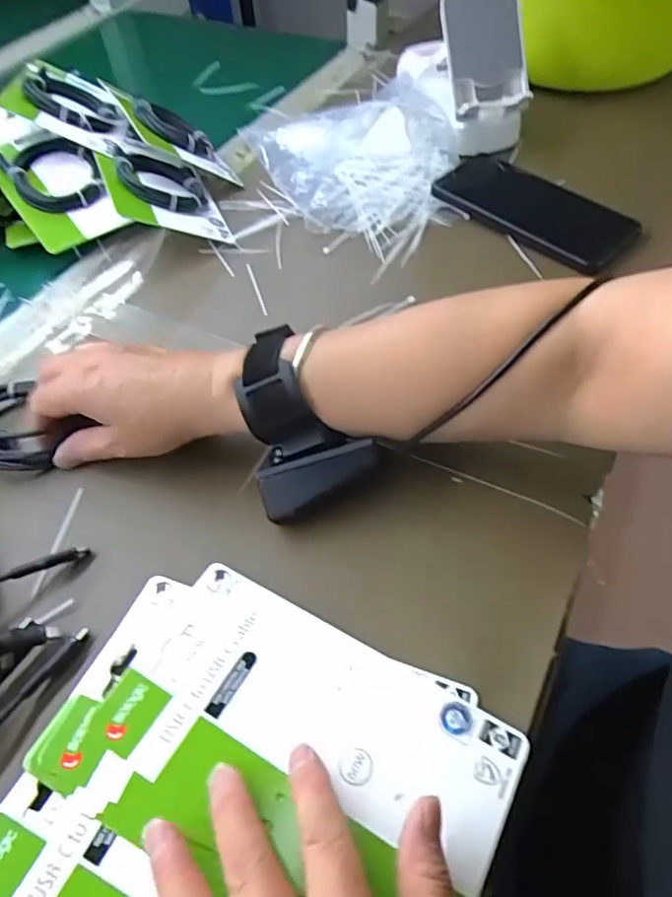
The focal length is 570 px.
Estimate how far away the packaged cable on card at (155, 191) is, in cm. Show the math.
Endpoints: (94, 155), (233, 243)
Physical span ≈ 14.3 cm
Span in pixels = √((233 - 94)² + (243 - 155)²) = 165 px
Distance from the camera = focal length × physical span / span in pixels = 570 × 14.3 / 165 = 49.4 cm
